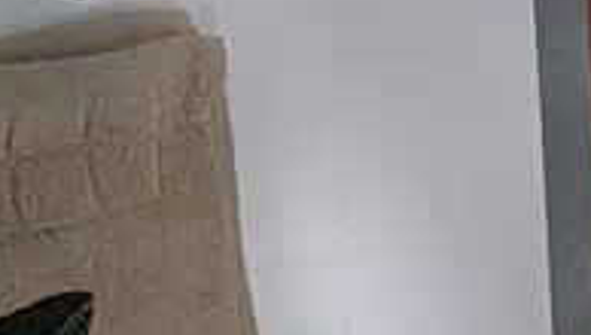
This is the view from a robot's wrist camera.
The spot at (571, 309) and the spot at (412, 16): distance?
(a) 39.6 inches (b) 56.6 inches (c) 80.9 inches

c

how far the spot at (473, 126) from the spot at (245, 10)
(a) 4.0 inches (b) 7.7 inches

b

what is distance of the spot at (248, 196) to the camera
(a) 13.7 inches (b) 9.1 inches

a

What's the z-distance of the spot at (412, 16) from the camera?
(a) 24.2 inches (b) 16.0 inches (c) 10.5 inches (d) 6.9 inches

b

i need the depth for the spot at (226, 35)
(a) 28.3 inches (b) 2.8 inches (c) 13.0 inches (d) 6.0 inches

c

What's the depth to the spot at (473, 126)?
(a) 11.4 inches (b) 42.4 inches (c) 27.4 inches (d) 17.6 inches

d

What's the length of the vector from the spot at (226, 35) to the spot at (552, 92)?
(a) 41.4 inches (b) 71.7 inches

b

